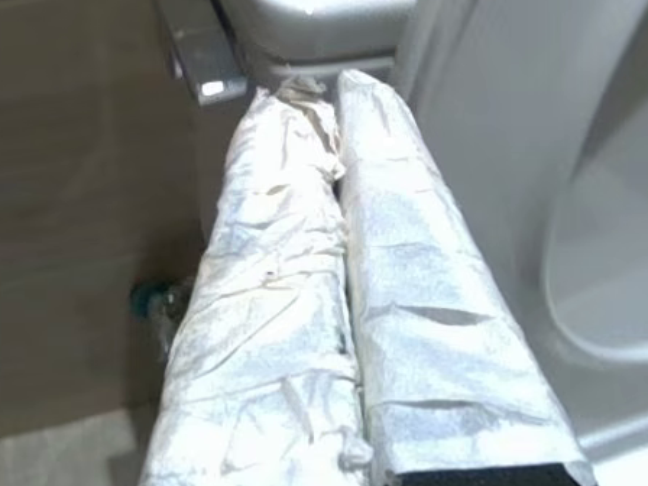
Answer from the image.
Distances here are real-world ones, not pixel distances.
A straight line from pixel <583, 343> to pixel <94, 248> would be 47.4 cm long.
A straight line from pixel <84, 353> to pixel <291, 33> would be 63.9 cm long.
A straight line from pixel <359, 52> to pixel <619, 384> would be 26.1 cm long.
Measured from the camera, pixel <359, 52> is 40.4 cm away.
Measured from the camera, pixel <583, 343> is 50.2 cm away.
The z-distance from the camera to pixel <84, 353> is 95.3 cm.
